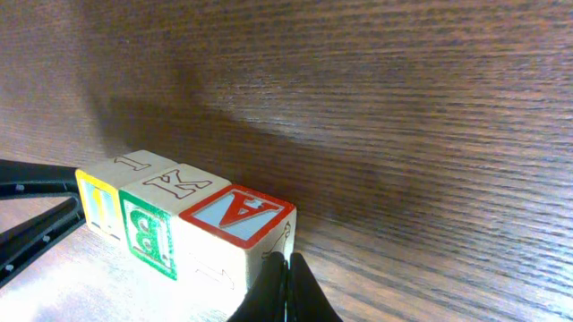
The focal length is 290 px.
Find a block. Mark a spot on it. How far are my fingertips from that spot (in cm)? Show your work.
Where the fingertips would meet: pixel (283, 266), depth ≈ 9.5 cm
Block: pixel (104, 177), depth ≈ 11.3 cm
Ahead = object depth - fingertip depth = 11.3 - 9.5 = 1.8 cm
Right of the fingertips ≈ -7.0 cm
Down from the fingertips ≈ -2.8 cm
Distance = √(ahead² + right² + down²) = √(1.8² + (-7.0)² + (-2.8)²) = 7.8 cm
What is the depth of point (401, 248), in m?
0.089
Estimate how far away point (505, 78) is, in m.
0.064
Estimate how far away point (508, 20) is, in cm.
6.1
